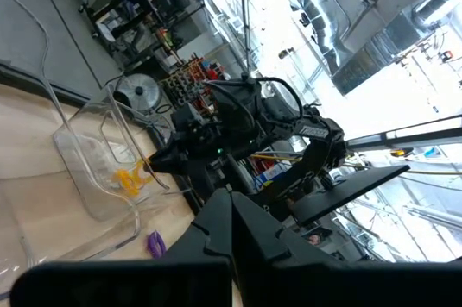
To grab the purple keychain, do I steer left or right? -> left
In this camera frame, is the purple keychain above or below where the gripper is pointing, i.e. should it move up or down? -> down
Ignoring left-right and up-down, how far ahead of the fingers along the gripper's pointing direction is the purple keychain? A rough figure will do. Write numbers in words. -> eleven inches
